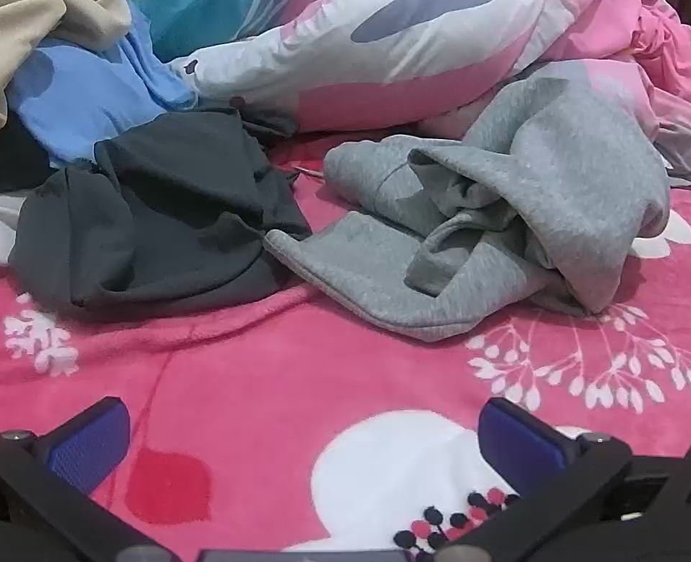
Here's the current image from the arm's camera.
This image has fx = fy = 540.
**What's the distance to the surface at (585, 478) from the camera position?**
0.082 m.

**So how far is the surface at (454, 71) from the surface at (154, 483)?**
They're about 0.561 m apart.

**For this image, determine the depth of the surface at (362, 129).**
The surface at (362, 129) sits about 0.675 m away.

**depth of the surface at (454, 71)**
Depth: 0.617 m.

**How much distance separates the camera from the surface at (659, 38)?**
I'd estimate 0.851 m.

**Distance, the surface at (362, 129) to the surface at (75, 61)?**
The distance is about 0.362 m.

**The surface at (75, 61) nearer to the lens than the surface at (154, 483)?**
no

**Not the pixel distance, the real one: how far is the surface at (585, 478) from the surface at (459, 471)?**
Close to 0.212 m.

